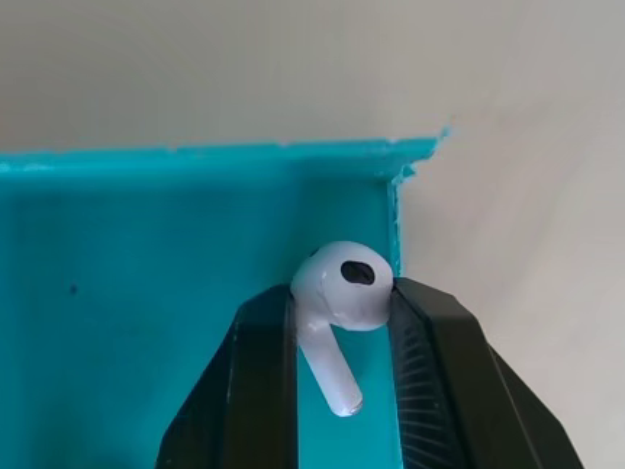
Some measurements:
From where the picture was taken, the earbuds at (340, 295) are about 95 mm away.
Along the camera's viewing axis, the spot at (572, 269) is 125 mm out.
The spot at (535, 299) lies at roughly 125 mm from the camera.
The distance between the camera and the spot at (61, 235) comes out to 108 mm.
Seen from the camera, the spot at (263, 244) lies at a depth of 111 mm.
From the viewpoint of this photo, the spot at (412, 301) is 83 mm away.
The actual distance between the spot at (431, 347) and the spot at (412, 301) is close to 11 mm.
